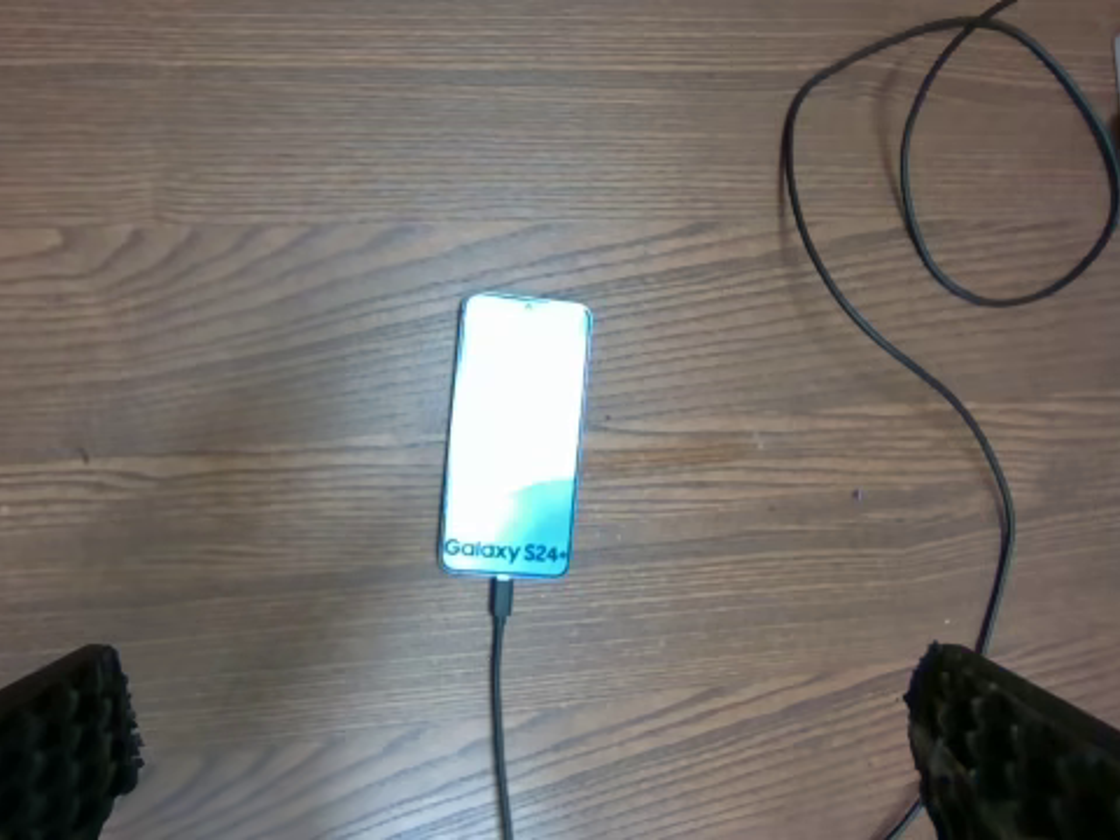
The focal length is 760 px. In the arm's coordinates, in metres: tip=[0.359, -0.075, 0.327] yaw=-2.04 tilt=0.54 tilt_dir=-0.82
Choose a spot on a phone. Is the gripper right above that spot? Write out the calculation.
Phone: at (523, 334)
Where the gripper would land: (372, 511)
Gap right in the image ≈ 0.084 m
Gap up in the image ≈ 0.101 m
Image right, in the arm's axes = (cos(yaw), sin(yaw)) = (cos(-2.04), sin(-2.04)) = (-0.452, -0.892)
Image up, in the arm's axes = (-sin(yaw), cos(yaw)) = (0.892, -0.452)
Move = gap right * image right + gap up * image up = 0.084 * (-0.452, -0.892) + 0.101 * (0.892, -0.452) = (0.052, -0.121) m
Goal = tip + move = (0.359, -0.075) + (0.052, -0.121) = (0.411, -0.196) m
Distance to move = sqrt(0.052^2 + (-0.121)^2) = 0.132 m
Lined up (within 0.02 m)? 0.132 >= 0.02, so no
